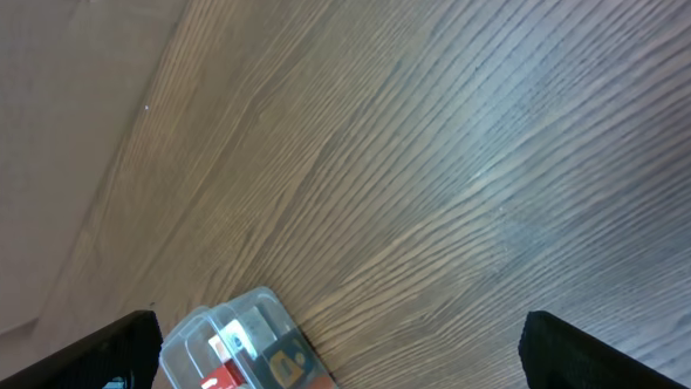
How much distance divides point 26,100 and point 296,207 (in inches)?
13.41

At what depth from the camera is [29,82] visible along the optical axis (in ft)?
1.35

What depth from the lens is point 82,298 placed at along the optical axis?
735 millimetres

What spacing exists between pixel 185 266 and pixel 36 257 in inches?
14.12

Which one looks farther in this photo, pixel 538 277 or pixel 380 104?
pixel 380 104

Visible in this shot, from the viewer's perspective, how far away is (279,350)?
0.42m

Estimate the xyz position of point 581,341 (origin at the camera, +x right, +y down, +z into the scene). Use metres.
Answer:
(0.045, 0.028, 0.074)

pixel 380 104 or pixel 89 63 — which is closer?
pixel 380 104

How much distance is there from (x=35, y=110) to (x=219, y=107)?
22.2cm

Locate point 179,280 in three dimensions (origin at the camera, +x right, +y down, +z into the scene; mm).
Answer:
(-248, 129, 561)

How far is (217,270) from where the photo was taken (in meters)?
0.51

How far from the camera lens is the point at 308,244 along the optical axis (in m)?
0.43

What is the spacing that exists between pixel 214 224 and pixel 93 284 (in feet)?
1.27

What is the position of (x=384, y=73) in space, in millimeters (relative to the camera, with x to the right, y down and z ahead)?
(36, -111, 348)

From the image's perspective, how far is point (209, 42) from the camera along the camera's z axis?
0.45 metres

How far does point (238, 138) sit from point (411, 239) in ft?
0.78

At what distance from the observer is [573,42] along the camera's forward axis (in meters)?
0.28

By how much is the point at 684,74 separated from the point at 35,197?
76.0 cm

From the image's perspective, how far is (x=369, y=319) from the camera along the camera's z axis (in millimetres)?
406

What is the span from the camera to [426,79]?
1.085ft

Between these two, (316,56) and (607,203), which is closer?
(607,203)

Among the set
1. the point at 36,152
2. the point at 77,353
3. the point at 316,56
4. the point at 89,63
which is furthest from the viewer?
the point at 36,152

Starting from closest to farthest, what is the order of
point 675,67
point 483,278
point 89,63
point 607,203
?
point 675,67 < point 607,203 < point 483,278 < point 89,63
